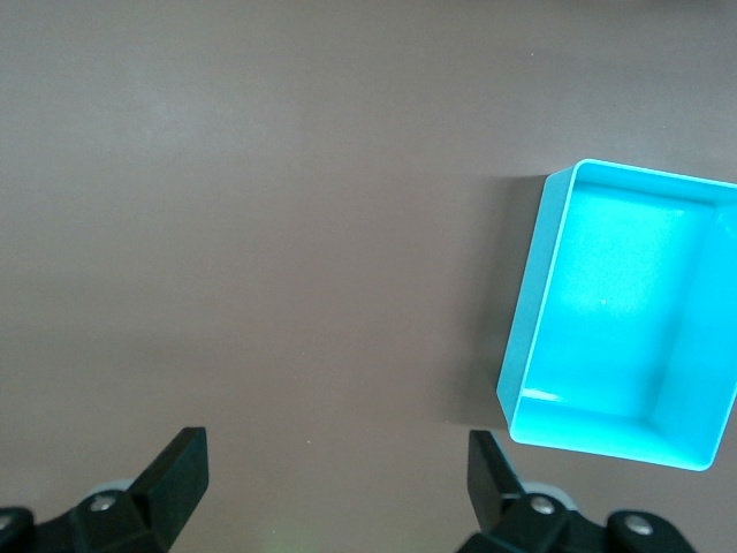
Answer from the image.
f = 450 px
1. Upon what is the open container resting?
On a smooth greyish-brown surface.
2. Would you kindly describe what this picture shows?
The picture shows a rectangular, open blue container at the right of a plain greyish-brown surface, with two black gripper fingers visible along the bottom edge.
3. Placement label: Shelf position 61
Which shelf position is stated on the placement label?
Shelf position 61.
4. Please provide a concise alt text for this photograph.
An empty bright blue bin sits on a plain surface near two black gripper fingers.
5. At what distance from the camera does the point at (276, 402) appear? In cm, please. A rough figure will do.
61 centimeters.
